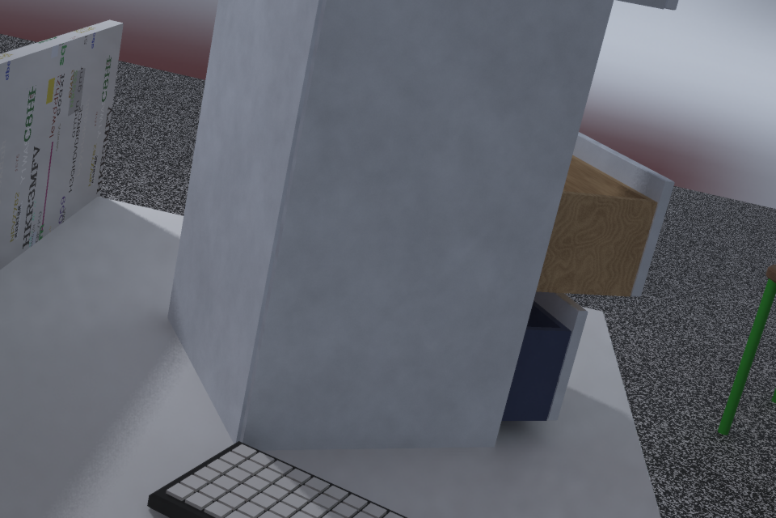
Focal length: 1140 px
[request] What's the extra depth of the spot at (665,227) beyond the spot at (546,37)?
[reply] 3.981 m
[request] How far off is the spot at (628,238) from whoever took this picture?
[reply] 1.160 m
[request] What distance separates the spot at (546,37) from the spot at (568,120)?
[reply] 0.084 m
